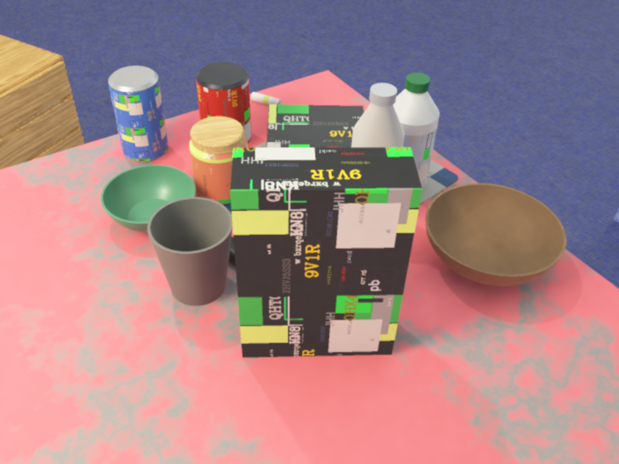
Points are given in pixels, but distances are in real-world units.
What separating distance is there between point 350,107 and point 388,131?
0.30m

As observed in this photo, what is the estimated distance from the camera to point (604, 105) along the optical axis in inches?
104.29

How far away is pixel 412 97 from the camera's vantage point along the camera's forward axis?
2.674 feet

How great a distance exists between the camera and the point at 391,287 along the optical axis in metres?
0.62

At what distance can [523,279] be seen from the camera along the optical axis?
2.354 feet

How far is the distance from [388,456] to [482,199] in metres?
0.37

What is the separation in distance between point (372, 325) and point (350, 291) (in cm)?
5.8

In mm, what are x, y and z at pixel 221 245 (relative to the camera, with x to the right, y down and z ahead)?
(-92, 14, 677)

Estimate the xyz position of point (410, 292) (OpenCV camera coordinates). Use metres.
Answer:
(0.118, 0.071, 0.758)

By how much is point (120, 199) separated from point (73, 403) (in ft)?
0.97

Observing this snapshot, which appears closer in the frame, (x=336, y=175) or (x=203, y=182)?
(x=336, y=175)

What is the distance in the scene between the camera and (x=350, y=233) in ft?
1.86

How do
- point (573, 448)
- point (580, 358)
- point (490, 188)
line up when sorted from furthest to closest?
point (490, 188)
point (580, 358)
point (573, 448)

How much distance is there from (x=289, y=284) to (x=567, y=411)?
30.7cm

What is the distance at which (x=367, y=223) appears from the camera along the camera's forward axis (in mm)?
561

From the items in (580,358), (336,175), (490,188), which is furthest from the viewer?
(490,188)

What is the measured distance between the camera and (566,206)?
216.3 cm

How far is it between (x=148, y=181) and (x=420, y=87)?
37.5cm

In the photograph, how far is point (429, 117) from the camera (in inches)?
32.39

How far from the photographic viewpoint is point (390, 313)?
644 mm

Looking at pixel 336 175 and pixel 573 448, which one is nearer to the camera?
pixel 336 175

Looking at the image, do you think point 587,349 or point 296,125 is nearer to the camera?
point 587,349

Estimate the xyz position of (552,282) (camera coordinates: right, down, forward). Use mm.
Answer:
(292, 61, 776)
